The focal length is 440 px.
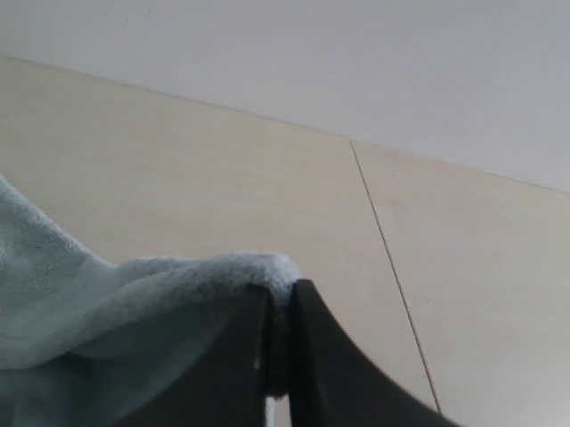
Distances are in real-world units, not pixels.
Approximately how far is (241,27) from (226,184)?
0.704ft

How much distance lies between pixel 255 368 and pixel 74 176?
1.553 ft

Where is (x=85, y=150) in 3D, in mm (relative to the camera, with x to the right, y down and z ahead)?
(-232, -51, 520)

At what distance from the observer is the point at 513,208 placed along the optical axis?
2.562 ft

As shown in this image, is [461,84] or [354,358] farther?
[461,84]

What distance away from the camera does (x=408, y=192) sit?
0.697 metres

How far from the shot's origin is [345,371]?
7.5 centimetres

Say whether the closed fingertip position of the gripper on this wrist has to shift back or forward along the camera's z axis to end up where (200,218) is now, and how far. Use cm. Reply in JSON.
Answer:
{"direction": "forward", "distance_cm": 39.3}

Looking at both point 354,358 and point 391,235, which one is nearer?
point 354,358

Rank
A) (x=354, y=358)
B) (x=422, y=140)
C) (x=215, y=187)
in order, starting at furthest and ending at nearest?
(x=422, y=140)
(x=215, y=187)
(x=354, y=358)

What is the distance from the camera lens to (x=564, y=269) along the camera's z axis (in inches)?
27.91

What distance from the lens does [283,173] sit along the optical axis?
619 mm

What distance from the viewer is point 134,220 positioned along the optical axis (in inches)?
18.81

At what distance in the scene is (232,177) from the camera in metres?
0.579

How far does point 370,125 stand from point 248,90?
0.220 meters

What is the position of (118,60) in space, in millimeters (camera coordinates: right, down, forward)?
(-226, -184, 608)

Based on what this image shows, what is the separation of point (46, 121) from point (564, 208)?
0.891m

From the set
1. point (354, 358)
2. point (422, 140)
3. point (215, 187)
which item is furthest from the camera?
point (422, 140)

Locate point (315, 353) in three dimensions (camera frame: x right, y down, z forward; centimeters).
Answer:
(0.6, 2.9, 8.0)

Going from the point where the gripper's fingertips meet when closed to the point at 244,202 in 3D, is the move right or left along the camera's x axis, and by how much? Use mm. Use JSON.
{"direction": "left", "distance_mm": 49}

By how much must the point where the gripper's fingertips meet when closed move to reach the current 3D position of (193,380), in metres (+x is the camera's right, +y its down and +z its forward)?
(-0.014, -0.002, -0.049)

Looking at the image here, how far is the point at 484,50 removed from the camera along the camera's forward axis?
2.160ft

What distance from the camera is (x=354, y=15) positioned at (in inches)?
23.53

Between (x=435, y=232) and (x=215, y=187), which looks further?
(x=435, y=232)

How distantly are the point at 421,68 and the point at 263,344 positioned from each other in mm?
661

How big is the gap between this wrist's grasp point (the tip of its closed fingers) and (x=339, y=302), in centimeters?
39.5

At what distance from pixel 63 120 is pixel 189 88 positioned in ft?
0.603
